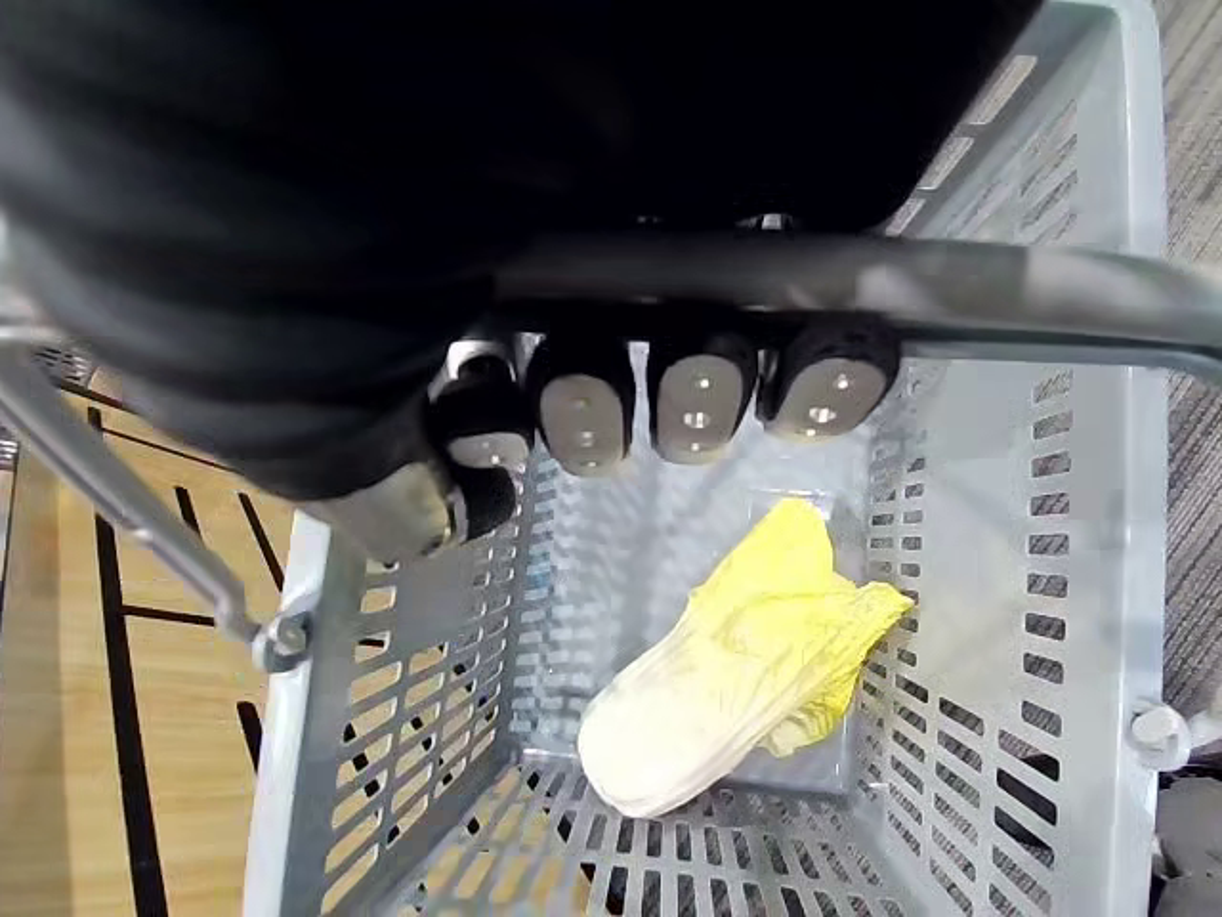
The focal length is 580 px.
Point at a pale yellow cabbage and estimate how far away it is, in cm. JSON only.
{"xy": [736, 669], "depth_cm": 30.7}
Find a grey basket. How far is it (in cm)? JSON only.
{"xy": [1096, 499], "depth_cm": 16.5}
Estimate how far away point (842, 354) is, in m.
0.076
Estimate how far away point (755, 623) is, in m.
0.313
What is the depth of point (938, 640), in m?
0.252
